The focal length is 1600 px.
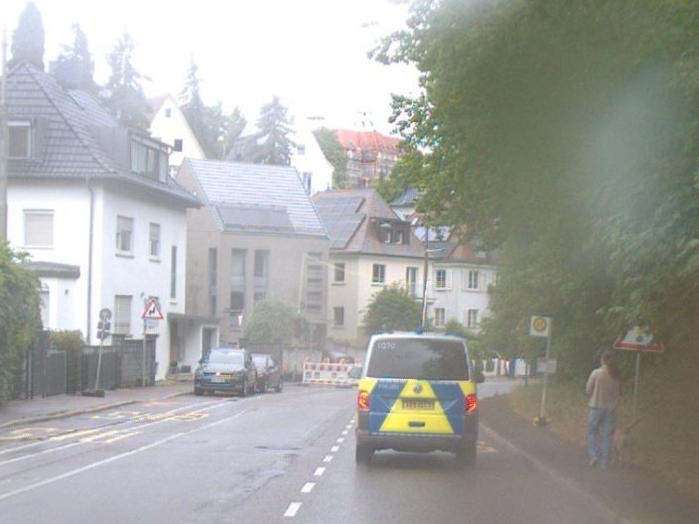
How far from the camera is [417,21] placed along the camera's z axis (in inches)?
1305

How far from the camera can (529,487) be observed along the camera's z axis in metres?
20.3

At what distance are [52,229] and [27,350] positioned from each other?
18.2 meters

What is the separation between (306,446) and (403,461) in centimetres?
386

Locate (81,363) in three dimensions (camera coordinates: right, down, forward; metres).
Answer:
(-8.39, 3.04, 50.62)

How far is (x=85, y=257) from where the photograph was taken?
6050cm

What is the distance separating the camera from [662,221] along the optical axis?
16.3 metres

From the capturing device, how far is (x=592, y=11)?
33453 millimetres

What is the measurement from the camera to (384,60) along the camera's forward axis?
34.0 m

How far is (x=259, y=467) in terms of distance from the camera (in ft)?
75.9

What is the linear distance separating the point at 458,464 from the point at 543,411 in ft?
60.3

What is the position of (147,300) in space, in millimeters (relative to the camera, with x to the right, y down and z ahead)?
(-7314, 1335, 58622)

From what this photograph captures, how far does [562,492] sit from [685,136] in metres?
4.43

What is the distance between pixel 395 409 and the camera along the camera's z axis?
23.1 m

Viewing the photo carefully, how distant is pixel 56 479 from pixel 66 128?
4291 cm

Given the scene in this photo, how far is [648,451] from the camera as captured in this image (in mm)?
23577

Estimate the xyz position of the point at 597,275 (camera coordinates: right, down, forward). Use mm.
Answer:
(5429, 281, 34965)
